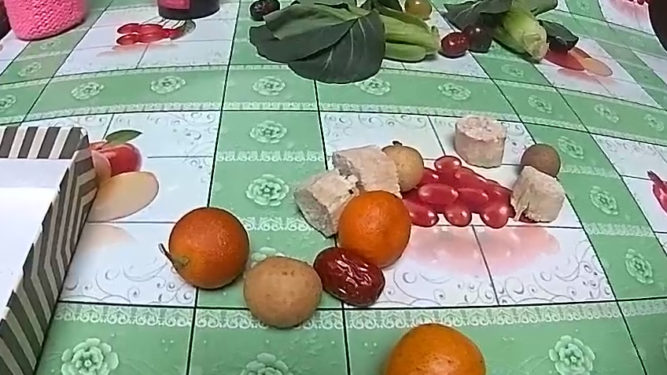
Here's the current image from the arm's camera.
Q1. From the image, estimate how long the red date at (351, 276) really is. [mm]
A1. Approx. 29 mm

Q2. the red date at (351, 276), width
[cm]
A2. Approx. 1.8 cm

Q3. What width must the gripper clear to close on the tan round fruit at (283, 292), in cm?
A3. Approx. 2.8 cm

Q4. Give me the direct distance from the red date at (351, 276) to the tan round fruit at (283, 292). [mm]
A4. Approx. 28 mm

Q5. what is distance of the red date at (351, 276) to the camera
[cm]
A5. Approx. 17.8 cm

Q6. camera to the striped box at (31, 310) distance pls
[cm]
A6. Approx. 16.0 cm

